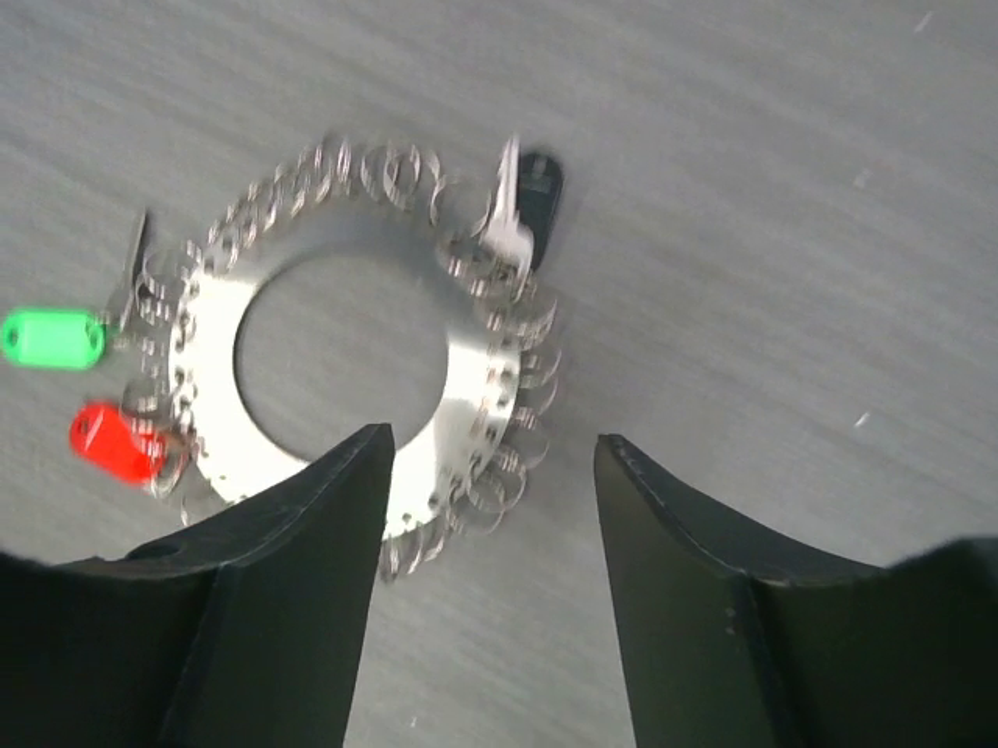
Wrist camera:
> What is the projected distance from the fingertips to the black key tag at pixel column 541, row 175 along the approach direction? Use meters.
The black key tag at pixel column 541, row 175: 0.127 m.
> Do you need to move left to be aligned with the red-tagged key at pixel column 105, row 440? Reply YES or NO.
YES.
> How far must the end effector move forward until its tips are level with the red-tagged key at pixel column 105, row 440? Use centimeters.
Still 4.8 cm.
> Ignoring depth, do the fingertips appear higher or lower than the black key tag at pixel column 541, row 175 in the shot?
In the shot, the fingertips appear lower than the black key tag at pixel column 541, row 175.
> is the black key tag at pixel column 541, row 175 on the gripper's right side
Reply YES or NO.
YES.
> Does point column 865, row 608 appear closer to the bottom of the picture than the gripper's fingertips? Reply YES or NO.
YES.
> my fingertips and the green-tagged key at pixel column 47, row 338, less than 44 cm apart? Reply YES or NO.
YES.
